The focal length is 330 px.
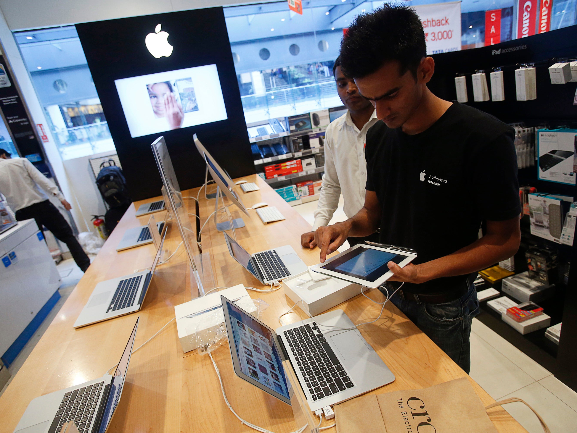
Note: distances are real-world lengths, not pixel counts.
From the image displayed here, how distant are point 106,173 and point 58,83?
1.84 m

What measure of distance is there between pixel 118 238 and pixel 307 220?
2.57 metres

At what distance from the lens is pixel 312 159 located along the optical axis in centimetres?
536

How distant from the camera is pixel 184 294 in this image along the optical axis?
5.45 feet

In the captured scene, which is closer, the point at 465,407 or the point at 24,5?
the point at 465,407

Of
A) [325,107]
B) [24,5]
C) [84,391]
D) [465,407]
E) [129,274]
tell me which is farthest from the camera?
[325,107]

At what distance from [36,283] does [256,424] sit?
147 inches

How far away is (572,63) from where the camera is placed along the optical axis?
6.15 feet

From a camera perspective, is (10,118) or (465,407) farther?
(10,118)

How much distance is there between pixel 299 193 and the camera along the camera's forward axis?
5.44 m

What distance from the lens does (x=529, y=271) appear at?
251 cm

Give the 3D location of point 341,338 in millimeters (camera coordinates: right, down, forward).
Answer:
(176, 404, 1089)

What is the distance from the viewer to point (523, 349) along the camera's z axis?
2.16 meters

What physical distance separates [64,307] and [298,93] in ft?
18.3

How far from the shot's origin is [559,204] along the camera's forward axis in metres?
2.04

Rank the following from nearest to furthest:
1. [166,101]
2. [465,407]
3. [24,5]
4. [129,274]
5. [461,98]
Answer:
[465,407], [129,274], [461,98], [166,101], [24,5]

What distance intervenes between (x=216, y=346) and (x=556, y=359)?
201cm

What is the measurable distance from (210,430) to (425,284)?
0.82 m

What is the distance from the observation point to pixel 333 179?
2159mm

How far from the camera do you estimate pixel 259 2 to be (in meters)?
5.21

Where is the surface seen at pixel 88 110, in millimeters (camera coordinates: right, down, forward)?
(-3288, -1737, 5444)

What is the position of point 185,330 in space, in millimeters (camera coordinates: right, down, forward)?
(-386, 424, 1236)

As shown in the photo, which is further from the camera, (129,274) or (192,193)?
(192,193)
